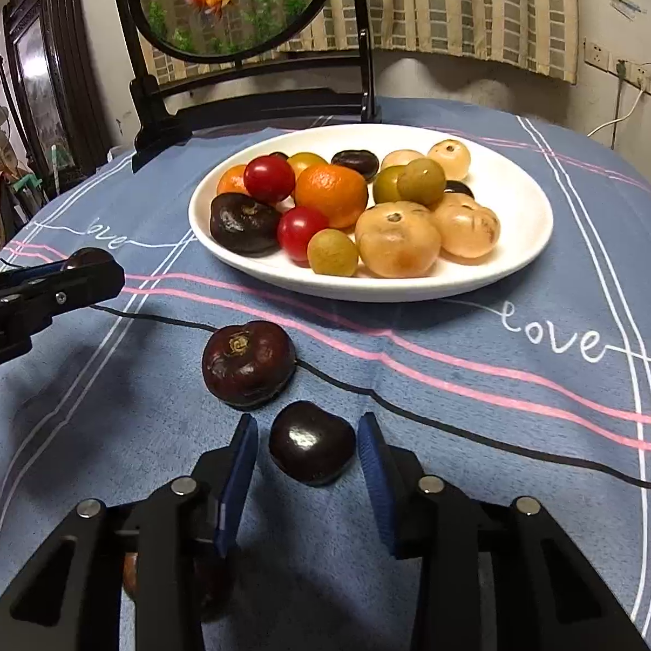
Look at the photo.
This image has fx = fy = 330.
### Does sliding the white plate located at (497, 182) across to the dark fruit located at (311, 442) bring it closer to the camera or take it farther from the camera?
Closer

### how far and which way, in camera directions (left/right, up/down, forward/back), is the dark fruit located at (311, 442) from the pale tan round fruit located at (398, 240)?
Left 1.6in / down 3.2in / back 1.6in

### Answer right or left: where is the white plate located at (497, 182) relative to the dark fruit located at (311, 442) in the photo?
Right

